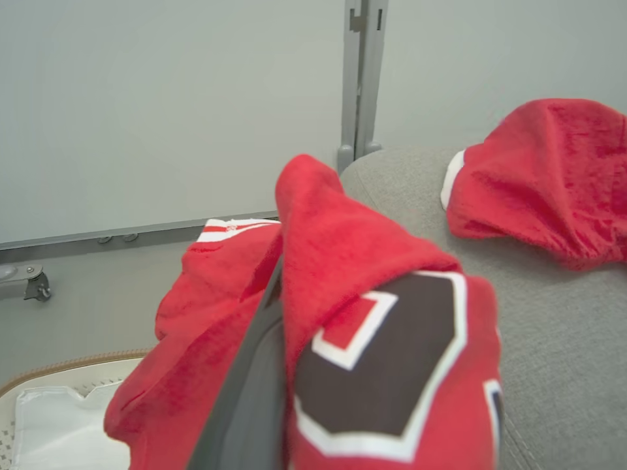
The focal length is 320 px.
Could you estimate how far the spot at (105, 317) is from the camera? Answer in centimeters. Somewhere near 66.1 cm.
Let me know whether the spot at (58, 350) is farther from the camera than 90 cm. No.
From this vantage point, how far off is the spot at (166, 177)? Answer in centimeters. I'd say 72.1 cm.
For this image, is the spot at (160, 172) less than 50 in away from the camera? Yes.
